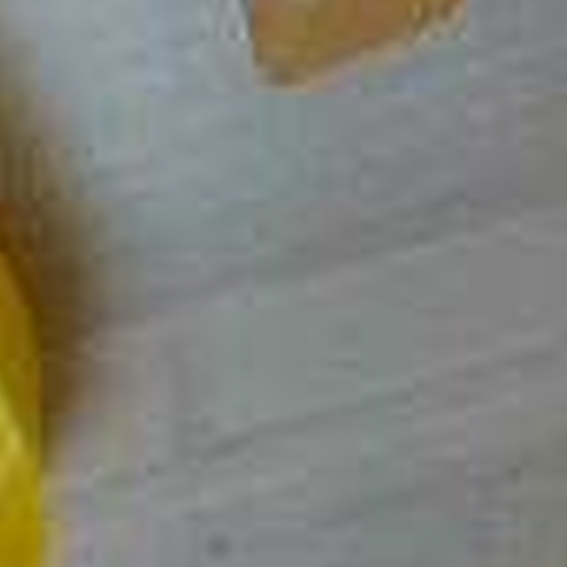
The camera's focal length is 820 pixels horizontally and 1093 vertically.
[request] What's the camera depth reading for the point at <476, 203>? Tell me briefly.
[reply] Somewhere near 0.217 m.
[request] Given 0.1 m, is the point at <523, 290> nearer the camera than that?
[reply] No
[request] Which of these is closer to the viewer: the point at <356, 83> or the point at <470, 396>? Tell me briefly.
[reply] The point at <356, 83> is closer.
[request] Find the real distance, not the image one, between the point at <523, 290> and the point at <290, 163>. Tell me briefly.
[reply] They're about 0.071 m apart.
